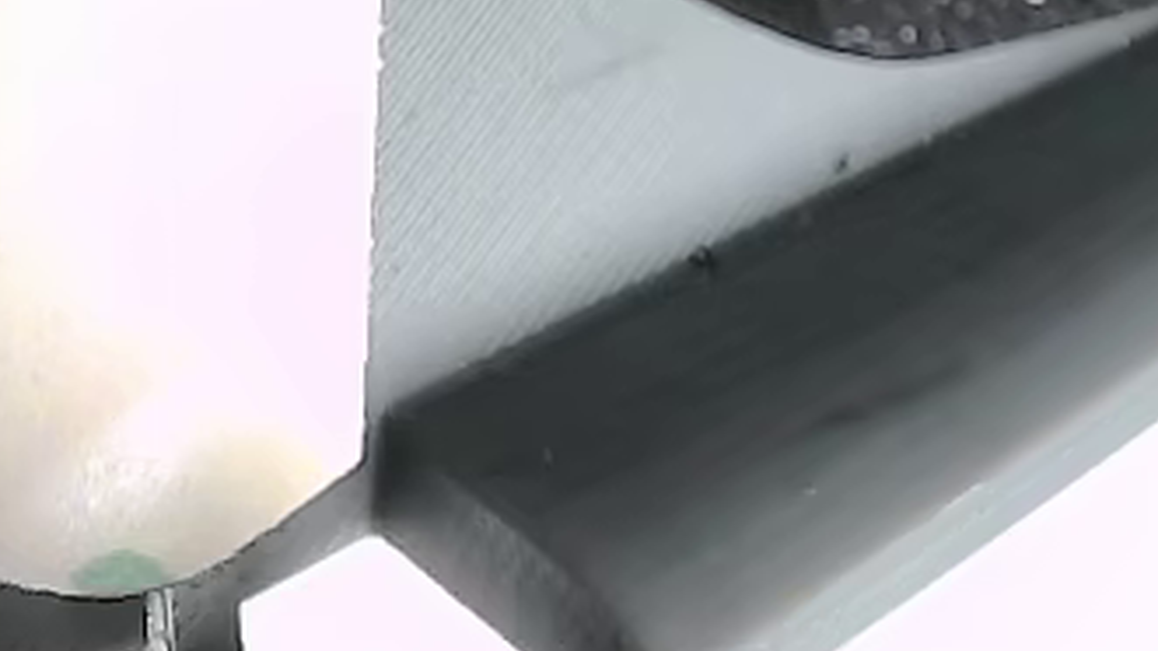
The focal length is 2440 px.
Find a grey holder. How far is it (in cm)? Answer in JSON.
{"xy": [911, 390], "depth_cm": 13.2}
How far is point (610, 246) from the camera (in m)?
0.130
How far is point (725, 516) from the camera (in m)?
0.122
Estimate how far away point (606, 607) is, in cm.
11.6
